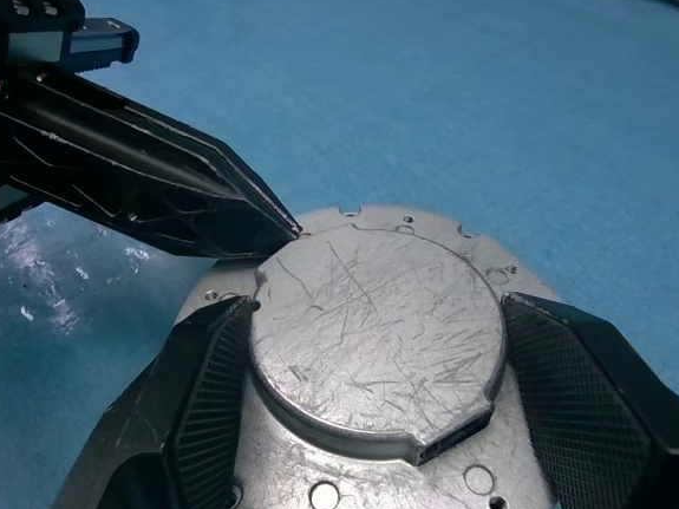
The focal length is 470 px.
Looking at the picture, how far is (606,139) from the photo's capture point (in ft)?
0.761

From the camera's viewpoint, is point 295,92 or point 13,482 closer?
point 13,482

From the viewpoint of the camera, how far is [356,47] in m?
0.293

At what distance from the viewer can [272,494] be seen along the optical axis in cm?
7.9

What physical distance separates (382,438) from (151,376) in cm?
4.0

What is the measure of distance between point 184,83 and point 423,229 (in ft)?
0.641

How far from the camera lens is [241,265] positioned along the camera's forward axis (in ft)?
0.381

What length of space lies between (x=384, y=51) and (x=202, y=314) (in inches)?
9.98

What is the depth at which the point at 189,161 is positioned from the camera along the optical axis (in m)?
0.106

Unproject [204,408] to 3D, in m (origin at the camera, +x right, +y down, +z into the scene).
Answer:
(-0.021, 0.024, 0.071)

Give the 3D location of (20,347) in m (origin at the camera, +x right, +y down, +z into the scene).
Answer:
(-0.104, 0.030, 0.146)

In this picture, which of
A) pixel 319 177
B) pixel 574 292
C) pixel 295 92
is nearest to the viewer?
pixel 574 292

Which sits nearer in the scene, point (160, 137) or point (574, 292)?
point (160, 137)

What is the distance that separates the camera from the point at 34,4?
0.329 feet

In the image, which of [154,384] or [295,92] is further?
[295,92]

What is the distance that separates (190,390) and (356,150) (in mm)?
171

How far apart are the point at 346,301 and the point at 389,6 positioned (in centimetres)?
30.5

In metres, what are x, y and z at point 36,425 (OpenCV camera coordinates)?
(-0.088, 0.050, 0.130)

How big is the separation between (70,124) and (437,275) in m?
0.089

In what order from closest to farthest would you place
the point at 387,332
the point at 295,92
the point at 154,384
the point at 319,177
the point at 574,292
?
1. the point at 154,384
2. the point at 387,332
3. the point at 574,292
4. the point at 319,177
5. the point at 295,92

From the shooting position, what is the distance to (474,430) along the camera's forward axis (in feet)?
0.281

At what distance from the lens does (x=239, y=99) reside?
24.9 centimetres

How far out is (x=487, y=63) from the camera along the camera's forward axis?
286 mm
